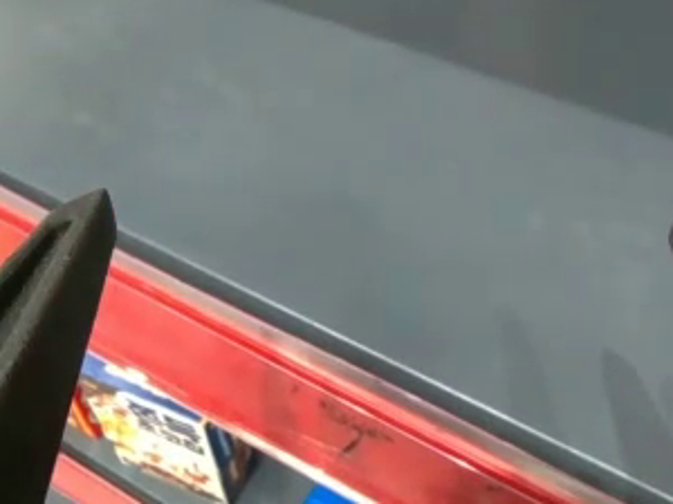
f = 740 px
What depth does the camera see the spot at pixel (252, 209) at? Maybe 26.0 cm.
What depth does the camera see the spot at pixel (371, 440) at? Maybe 22.3 cm.
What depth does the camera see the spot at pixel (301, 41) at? Maybe 31.7 cm.
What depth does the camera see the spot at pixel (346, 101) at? Maybe 29.4 cm.
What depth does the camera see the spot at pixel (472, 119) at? Maybe 28.7 cm.
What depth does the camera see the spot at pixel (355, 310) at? Maybe 23.4 cm.
